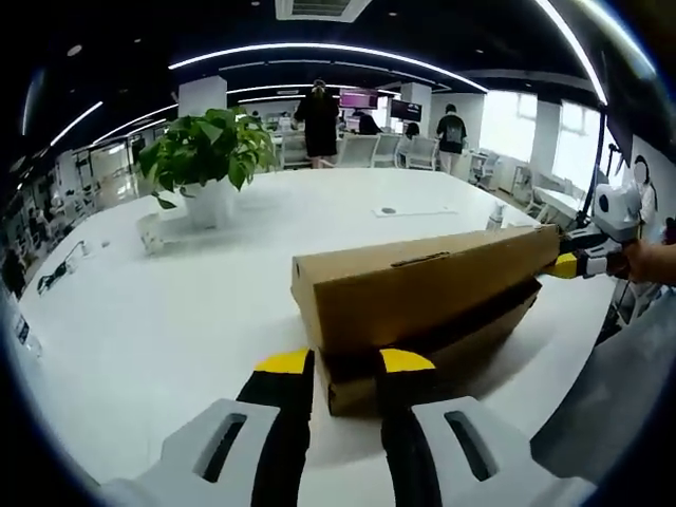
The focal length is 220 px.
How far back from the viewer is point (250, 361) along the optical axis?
0.22 m

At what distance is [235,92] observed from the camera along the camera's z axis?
15.308 feet

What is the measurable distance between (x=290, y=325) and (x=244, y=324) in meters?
0.07

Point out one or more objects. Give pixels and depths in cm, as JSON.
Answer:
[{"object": "white table", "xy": [158, 306], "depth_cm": 26.3}, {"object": "cardboard shoe box", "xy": [423, 301], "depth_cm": 12.1}]

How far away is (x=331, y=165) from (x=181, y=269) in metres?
2.00

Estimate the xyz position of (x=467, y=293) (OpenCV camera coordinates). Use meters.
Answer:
(0.083, 0.029, 0.136)

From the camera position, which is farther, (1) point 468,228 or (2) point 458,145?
(2) point 458,145

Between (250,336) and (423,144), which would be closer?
(250,336)

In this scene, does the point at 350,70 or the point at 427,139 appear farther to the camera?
the point at 350,70

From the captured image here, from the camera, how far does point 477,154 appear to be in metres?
3.81

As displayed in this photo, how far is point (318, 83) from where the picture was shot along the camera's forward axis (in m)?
2.22

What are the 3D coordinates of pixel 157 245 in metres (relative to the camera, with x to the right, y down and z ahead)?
(-0.441, -0.012, 0.384)

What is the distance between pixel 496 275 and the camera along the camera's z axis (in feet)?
0.49

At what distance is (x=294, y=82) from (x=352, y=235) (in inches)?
264.84

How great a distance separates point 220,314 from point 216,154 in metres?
0.32

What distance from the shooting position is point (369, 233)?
0.49 metres

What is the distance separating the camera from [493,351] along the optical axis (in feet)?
0.76

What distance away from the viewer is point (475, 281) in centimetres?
13.6
